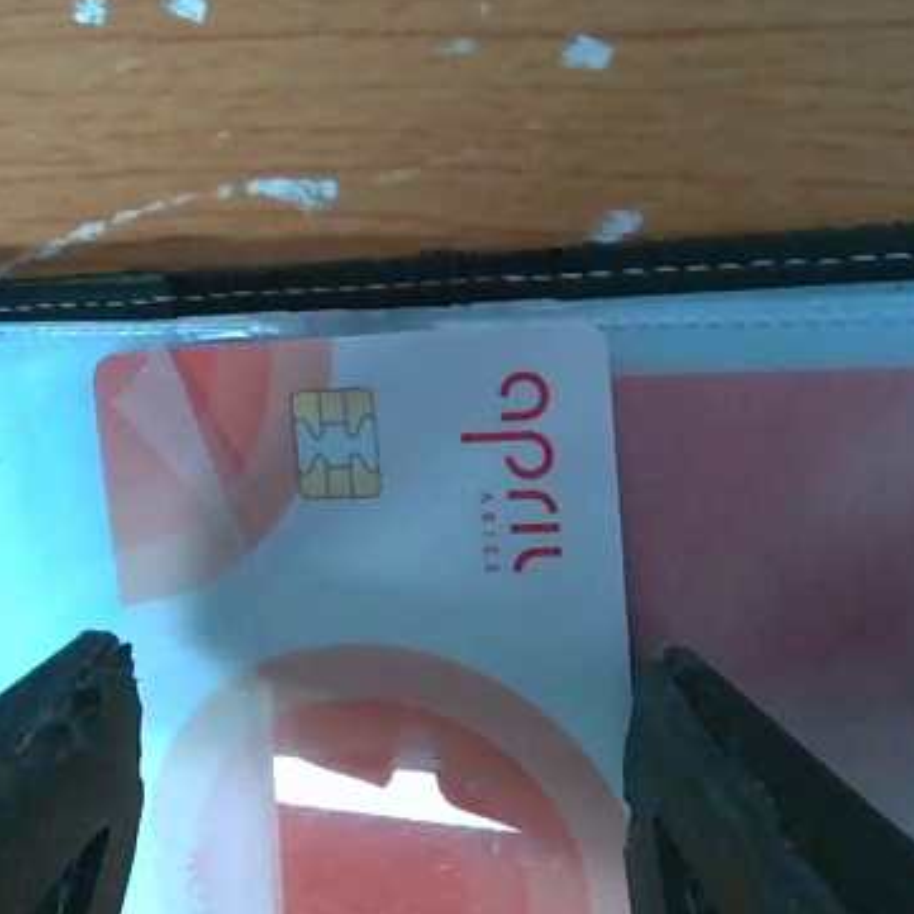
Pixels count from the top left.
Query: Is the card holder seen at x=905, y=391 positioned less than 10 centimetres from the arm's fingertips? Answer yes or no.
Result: Yes.
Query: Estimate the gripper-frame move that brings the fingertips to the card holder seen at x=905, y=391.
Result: Right 4.8 centimetres; up 2.6 centimetres; forward 1.2 centimetres.
